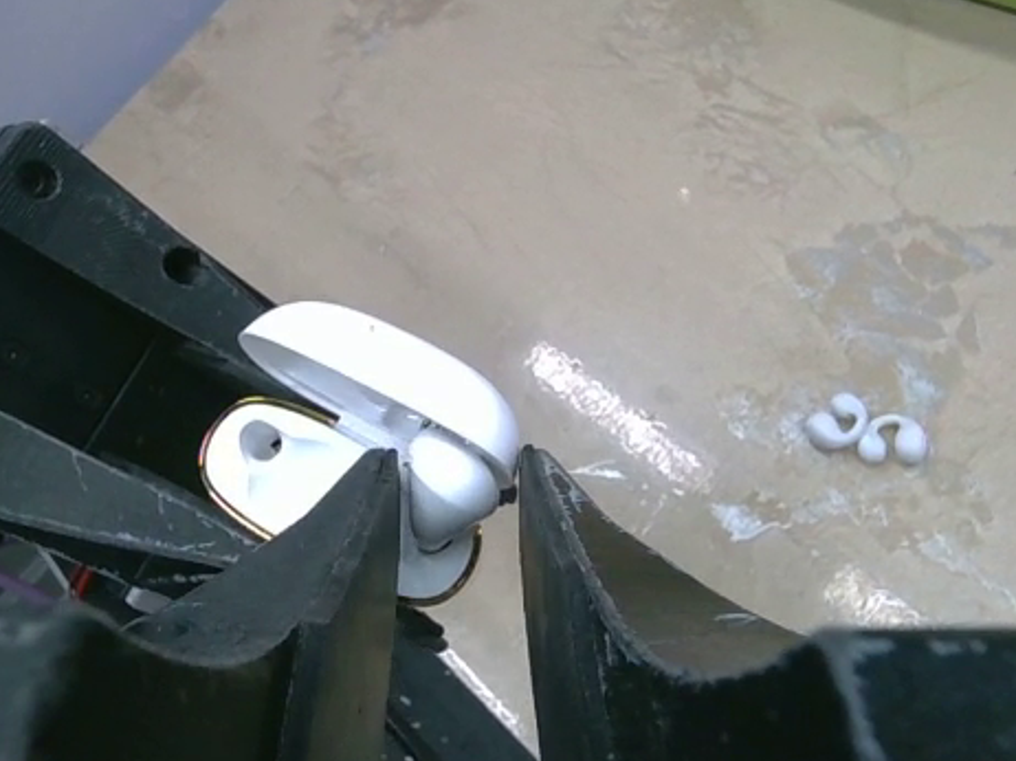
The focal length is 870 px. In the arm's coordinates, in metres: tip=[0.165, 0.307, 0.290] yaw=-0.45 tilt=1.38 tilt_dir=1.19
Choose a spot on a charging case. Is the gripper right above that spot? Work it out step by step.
Charging case: pixel (388, 388)
Spot straight below the gripper: (457, 467)
Error right in the image ≈ -0.006 m
Error up in the image ≈ 0.007 m
Image right, in the arm's axes = (cos(yaw), sin(yaw)) = (cos(-0.45), sin(-0.45)) = (0.900, -0.435)
Image up, in the arm's axes = (-sin(yaw), cos(yaw)) = (0.435, 0.900)
Move = error right × image right + error up × image up = -0.006 × (0.900, -0.435) + 0.007 × (0.435, 0.900) = (-0.002, 0.009) m
Goal = tip + move = (0.165, 0.307) + (-0.002, 0.009) = (0.163, 0.316) m
Length of the move = √((-0.002)² + 0.009²) = 0.009 m
Lined up (within 0.02 m)? 0.009 < 0.02, so yes
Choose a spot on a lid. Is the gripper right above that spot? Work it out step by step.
Lid: pixel (344, 359)
Spot straight below the gripper: (457, 467)
Error right in the image ≈ -0.013 m
Error up in the image ≈ 0.013 m
Image right, in the arm's axes = (cos(yaw), sin(yaw)) = (cos(-0.45), sin(-0.45)) = (0.900, -0.435)
Image up, in the arm's axes = (-sin(yaw), cos(yaw)) = (0.435, 0.900)
Move = error right × image right + error up × image up = -0.013 × (0.900, -0.435) + 0.013 × (0.435, 0.900) = (-0.006, 0.017) m
Goal = tip + move = (0.165, 0.307) + (-0.006, 0.017) = (0.159, 0.324) m
Length of the move = √((-0.006)² + 0.017²) = 0.018 m
Lined up (within 0.02 m)? 0.018 < 0.02, so yes
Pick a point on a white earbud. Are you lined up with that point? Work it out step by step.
White earbud: pixel (836, 427)
Spot straight below the gripper: (457, 467)
Error right in the image ≈ 0.085 m
Error up in the image ≈ 0.101 m
Image right, in the arm's axes = (cos(yaw), sin(yaw)) = (cos(-0.45), sin(-0.45)) = (0.900, -0.435)
Image up, in the arm's axes = (-sin(yaw), cos(yaw)) = (0.435, 0.900)
Move = error right × image right + error up × image up = 0.085 × (0.900, -0.435) + 0.101 × (0.435, 0.900) = (0.120, 0.054) m
Goal = tip + move = (0.165, 0.307) + (0.120, 0.054) = (0.285, 0.361) m
Length of the move = √(0.120² + 0.054²) = 0.132 m
Lined up (within 0.02 m)? 0.132 ≥ 0.02, so no
